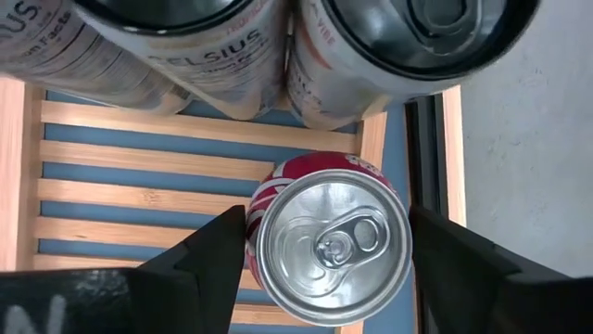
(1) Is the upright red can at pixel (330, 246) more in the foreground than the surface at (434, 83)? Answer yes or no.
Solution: No
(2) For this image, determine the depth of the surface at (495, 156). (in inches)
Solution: ~43.2 in
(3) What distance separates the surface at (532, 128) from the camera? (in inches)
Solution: ~43.3 in
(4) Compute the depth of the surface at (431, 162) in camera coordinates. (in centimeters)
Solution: ~22.0 cm
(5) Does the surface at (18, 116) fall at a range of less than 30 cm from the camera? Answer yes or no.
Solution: Yes
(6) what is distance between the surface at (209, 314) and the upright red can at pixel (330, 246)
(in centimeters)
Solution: ~4.2 cm
